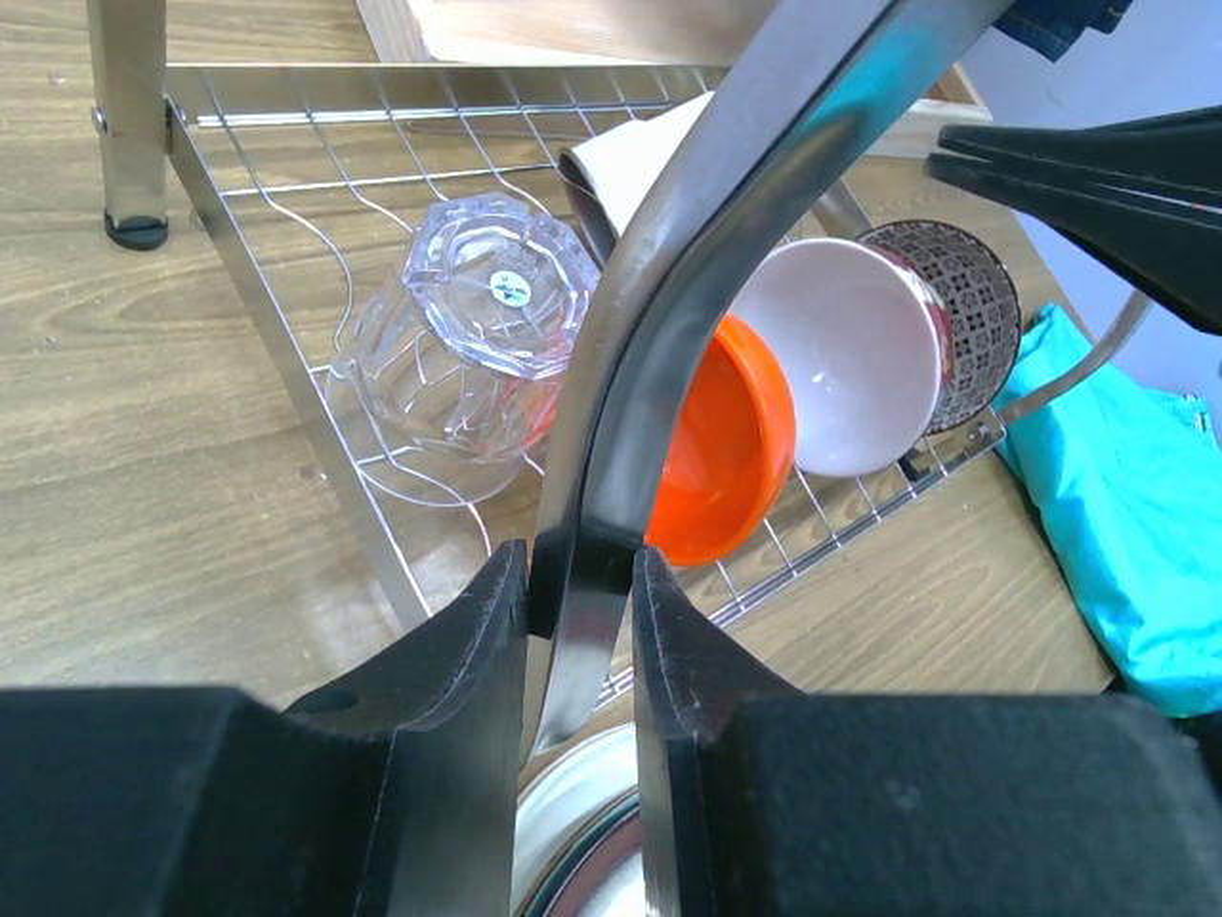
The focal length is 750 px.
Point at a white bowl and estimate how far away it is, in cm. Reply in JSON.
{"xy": [837, 310], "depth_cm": 34.1}
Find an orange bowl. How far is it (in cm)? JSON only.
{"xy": [732, 447], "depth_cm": 29.1}
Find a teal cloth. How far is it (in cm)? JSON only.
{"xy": [1117, 463], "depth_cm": 60.7}
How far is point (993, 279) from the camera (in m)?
0.361
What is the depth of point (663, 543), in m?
0.311
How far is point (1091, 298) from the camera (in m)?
0.746
